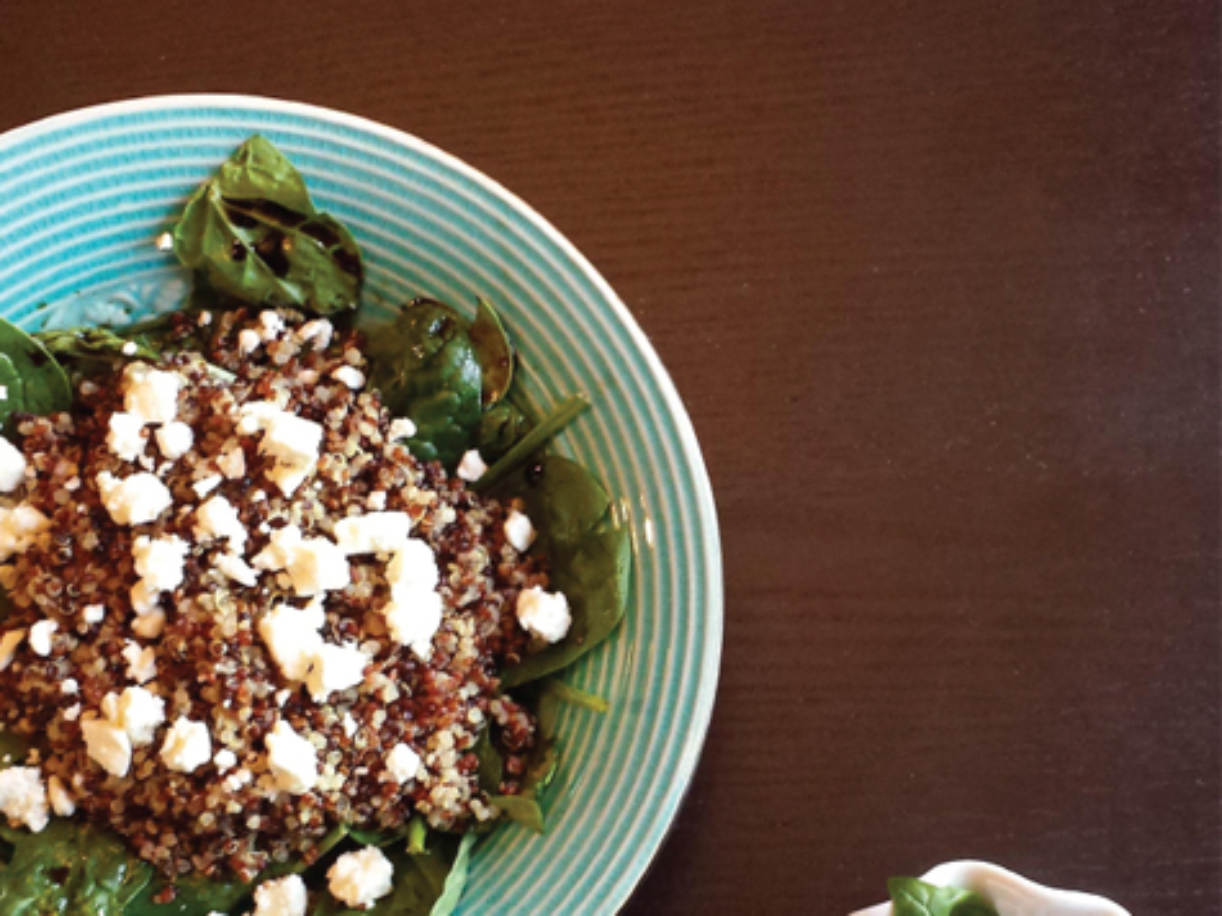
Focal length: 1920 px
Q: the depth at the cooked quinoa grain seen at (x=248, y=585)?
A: 17.9 inches
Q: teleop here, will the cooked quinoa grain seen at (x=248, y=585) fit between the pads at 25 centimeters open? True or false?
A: True
